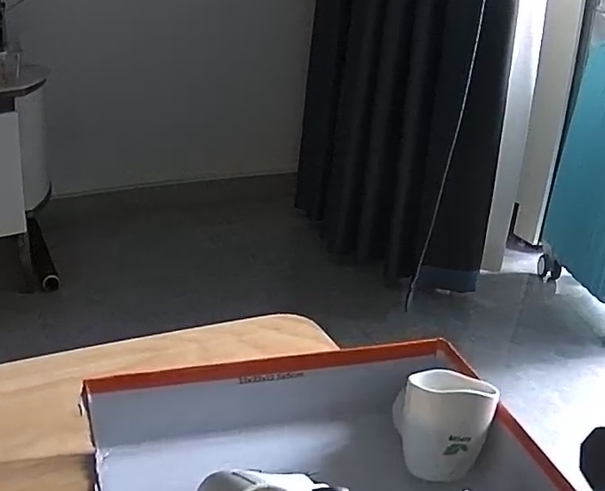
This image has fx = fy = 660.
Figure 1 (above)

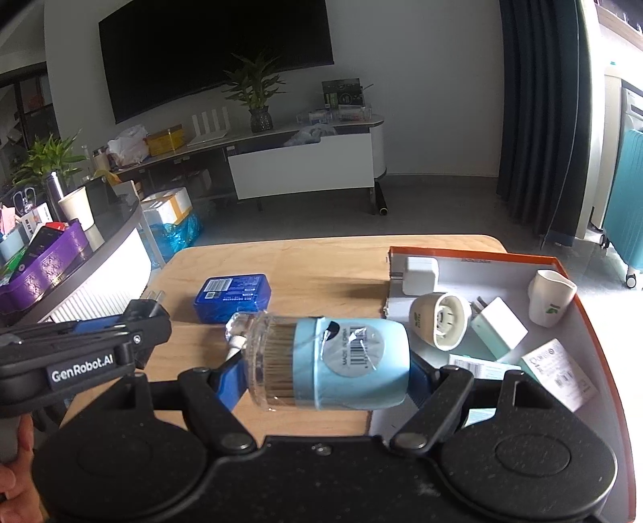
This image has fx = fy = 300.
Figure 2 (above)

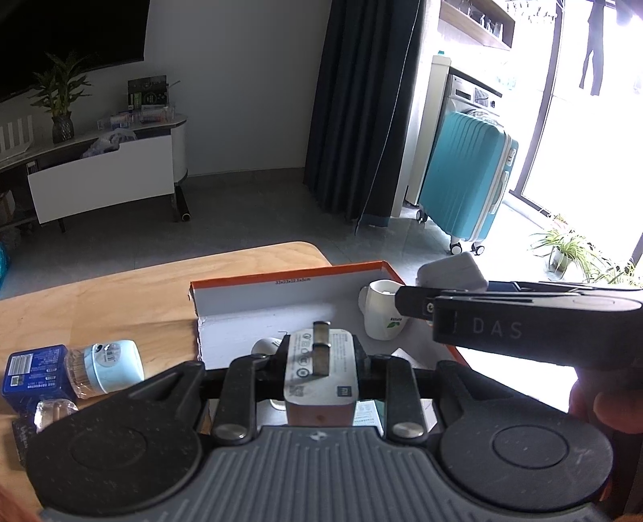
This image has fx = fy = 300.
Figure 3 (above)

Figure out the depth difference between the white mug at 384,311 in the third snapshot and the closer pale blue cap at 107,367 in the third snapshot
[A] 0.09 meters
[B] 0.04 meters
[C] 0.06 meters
A
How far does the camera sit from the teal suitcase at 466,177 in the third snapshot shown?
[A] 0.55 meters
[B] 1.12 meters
B
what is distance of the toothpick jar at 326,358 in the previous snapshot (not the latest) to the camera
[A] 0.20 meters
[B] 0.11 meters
B
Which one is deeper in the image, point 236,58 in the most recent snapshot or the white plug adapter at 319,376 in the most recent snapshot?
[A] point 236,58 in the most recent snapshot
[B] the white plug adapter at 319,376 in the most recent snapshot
A
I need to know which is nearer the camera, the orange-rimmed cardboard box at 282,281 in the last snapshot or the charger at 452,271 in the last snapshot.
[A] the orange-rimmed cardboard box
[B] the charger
B
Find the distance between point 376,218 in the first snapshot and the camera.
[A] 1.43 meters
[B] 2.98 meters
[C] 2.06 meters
A
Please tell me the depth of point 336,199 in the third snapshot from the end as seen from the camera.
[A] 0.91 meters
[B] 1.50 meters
B
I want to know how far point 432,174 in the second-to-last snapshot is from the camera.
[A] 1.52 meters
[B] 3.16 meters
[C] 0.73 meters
A
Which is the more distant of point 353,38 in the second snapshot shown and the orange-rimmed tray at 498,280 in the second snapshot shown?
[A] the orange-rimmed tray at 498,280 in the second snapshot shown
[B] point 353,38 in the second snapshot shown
B
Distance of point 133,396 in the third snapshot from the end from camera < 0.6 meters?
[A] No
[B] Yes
B
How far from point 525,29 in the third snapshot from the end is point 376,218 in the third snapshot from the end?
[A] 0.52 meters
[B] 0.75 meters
A
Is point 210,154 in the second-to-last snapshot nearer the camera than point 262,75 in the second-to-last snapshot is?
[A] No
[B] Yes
A
